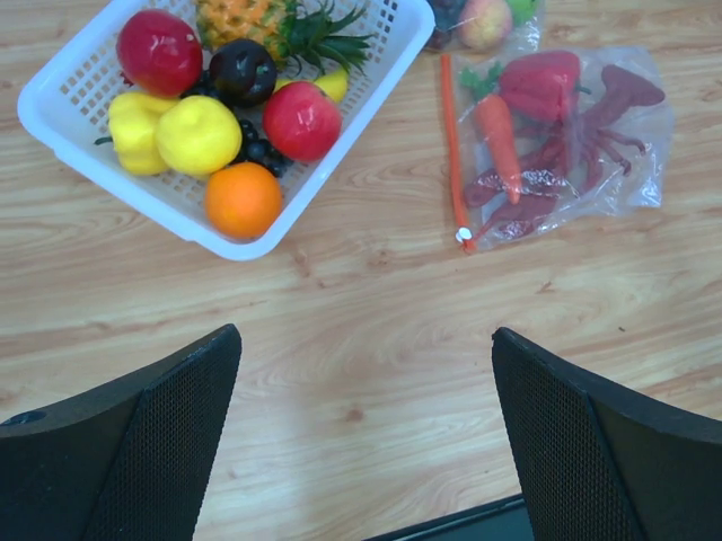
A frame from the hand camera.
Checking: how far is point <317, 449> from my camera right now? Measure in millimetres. 438 mm.
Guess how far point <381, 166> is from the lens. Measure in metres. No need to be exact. 0.52 m.
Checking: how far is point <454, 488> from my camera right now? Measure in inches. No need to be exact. 18 in.
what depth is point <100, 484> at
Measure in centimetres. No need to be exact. 7 cm.
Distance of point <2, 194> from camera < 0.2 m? Nope.
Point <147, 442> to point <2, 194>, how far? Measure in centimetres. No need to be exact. 52 cm.
